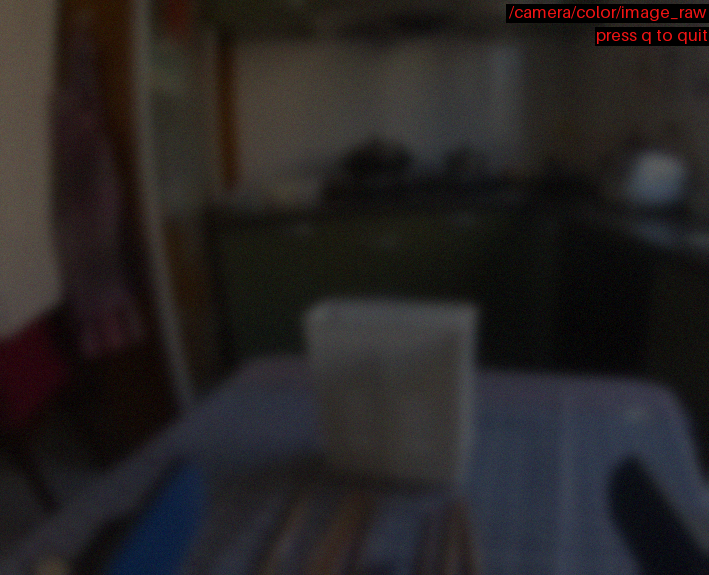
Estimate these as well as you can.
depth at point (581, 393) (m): 0.55
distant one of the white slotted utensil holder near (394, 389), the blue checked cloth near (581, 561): white slotted utensil holder
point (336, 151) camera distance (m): 2.37
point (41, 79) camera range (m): 1.16
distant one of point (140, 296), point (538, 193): point (538, 193)
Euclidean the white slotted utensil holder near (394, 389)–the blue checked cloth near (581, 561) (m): 0.21
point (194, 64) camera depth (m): 1.75
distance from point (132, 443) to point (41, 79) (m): 1.26
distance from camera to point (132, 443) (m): 1.60
